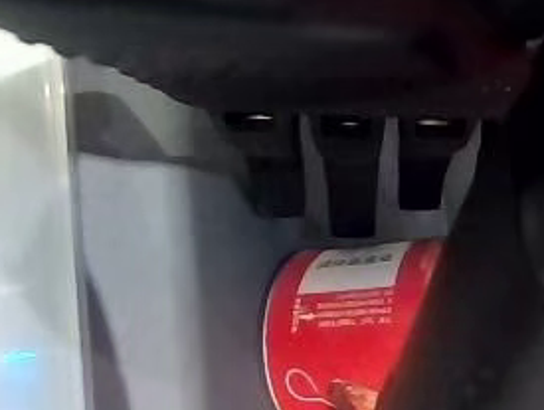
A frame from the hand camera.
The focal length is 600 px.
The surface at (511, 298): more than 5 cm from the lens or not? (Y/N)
Y.
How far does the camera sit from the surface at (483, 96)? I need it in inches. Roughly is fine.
3 in.
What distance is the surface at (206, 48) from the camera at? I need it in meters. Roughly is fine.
0.07 m.
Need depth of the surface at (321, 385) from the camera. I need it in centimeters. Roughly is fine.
17 cm.
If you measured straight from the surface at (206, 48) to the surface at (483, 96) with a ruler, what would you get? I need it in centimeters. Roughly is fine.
4 cm.
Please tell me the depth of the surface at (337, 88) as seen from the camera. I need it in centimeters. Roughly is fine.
8 cm.
